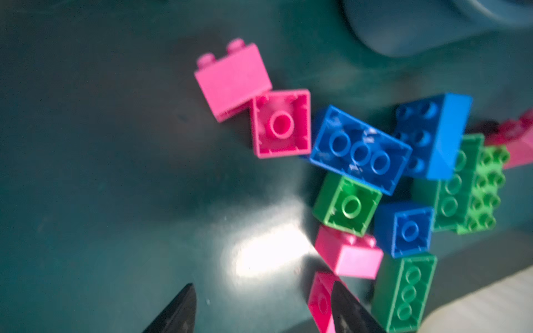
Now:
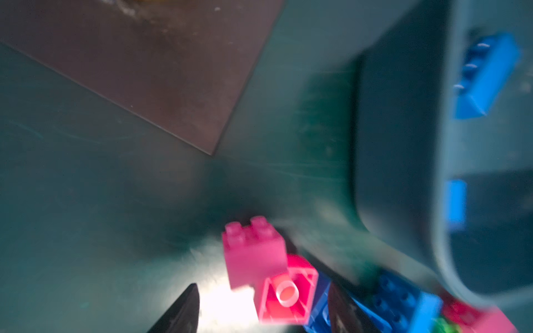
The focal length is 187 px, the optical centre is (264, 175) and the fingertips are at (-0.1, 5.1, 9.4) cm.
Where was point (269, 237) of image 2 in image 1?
[239, 47]
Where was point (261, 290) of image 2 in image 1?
[252, 122]
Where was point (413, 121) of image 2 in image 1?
out of view
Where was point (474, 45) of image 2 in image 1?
out of view
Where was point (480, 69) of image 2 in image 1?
out of view
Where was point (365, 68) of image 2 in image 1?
out of view
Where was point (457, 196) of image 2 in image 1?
out of view
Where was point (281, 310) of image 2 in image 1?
[280, 144]
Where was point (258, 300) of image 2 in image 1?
[251, 134]
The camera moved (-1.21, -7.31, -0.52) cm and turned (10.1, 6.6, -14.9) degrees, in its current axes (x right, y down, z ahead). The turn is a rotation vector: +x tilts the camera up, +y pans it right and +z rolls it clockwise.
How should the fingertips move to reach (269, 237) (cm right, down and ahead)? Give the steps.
In image 1: (239, 47)
Lens distortion: small
Corrected for the turn = (239, 47) rotated by (-10.1, -6.6, 14.9) degrees = (248, 85)
Parallax in y = 85 - 237 = -152 px
Pixels from centre = 85 - 175 = -90 px
Depth = (focal length * move down - pixels from centre * move ahead) / parallax = (187 * (-7.31) - (-90) * (-0.52)) / (-152) = (-1366.97 - 46.8) / (-152) = -1413.77 / (-152) = 9.3 cm
Right of the camera: about 0.3 cm
Down from the camera: about 2.9 cm
Offset = (right, down, depth) - fingertips = (0.3, 2.9, 9.3) - (-0.1, 5.1, 9.4) = (0.4, -2.2, -0.1) cm
Between the fingers? no
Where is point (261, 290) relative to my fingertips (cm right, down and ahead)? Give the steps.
In image 1: (252, 122)
Lens distortion: small
Corrected for the turn = (252, 122) rotated by (-10.1, -6.6, 14.9) degrees = (241, 152)
Parallax in y = 152 - 290 = -138 px
Pixels from centre = 152 - 175 = -23 px
Depth = (focal length * move down - pixels from centre * move ahead) / parallax = (187 * (-7.31) - (-23) * (-0.52)) / (-138) = (-1366.97 - 11.96) / (-138) = -1378.93 / (-138) = 10.0 cm
Right of the camera: about -0.1 cm
Down from the camera: about 5.7 cm
Offset = (right, down, depth) - fingertips = (-0.1, 5.7, 10.0) - (-0.1, 5.1, 9.4) = (0.0, 0.6, 0.6) cm
Between the fingers? yes
